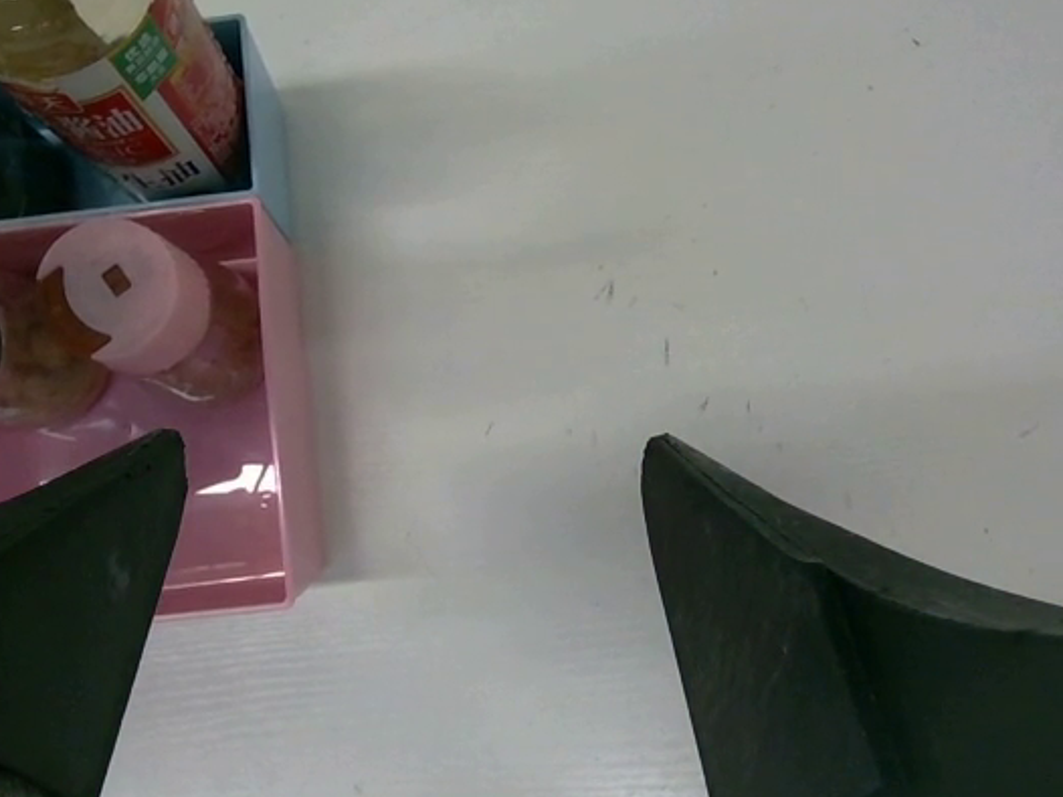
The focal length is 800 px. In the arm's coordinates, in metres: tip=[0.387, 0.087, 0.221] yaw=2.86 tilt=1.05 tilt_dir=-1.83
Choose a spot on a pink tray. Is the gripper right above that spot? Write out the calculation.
Pink tray: pixel (249, 549)
Spot straight below the gripper: (449, 476)
Gap right in the image ≈ -0.086 m
Gap up in the image ≈ -0.032 m
Image right, in the arm's axes = (cos(yaw), sin(yaw)) = (cos(2.86), sin(2.86)) = (-0.961, 0.278)
Image up, in the arm's axes = (-sin(yaw), cos(yaw)) = (-0.278, -0.961)
Move = gap right × image right + gap up × image up = -0.086 × (-0.961, 0.278) + (-0.032) × (-0.278, -0.961) = (0.092, 0.007) m
Target = tip + move = (0.387, 0.087) + (0.092, 0.007) = (0.479, 0.094) m
Length of the move = √(0.092² + 0.007²) = 0.092 m
Lined up (within 0.02 m)? 0.092 ≥ 0.02, so no
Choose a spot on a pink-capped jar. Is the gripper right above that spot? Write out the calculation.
Pink-capped jar: pixel (164, 316)
Spot straight below the gripper: (449, 476)
Gap right in the image ≈ -0.085 m
Gap up in the image ≈ 0.046 m
Image right, in the arm's axes = (cos(yaw), sin(yaw)) = (cos(2.86), sin(2.86)) = (-0.961, 0.278)
Image up, in the arm's axes = (-sin(yaw), cos(yaw)) = (-0.278, -0.961)
Move = gap right × image right + gap up × image up = -0.085 × (-0.961, 0.278) + 0.046 × (-0.278, -0.961) = (0.069, -0.068) m
Target = tip + move = (0.387, 0.087) + (0.069, -0.068) = (0.456, 0.019) m
Length of the move = √(0.069² + (-0.068)²) = 0.097 m
Lined up (within 0.02 m)? 0.097 ≥ 0.02, so no
